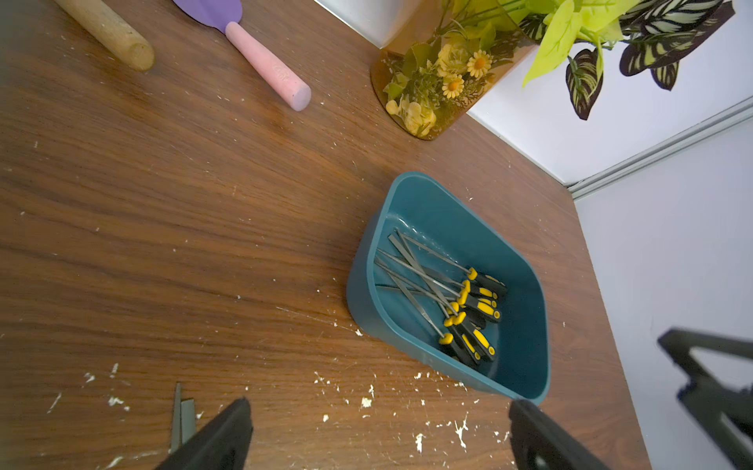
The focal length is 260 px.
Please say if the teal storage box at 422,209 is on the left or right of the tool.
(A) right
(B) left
A
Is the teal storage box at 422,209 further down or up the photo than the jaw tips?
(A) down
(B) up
B
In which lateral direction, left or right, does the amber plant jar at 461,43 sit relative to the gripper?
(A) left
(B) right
B
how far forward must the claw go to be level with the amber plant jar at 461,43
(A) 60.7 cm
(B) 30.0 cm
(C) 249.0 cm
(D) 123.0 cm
B
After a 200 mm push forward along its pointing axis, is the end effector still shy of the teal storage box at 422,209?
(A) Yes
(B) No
A
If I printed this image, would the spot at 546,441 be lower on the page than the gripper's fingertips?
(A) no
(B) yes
B
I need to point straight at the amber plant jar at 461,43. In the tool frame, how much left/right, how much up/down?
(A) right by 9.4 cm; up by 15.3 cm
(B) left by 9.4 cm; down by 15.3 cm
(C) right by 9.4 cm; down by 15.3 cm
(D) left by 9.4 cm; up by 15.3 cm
A
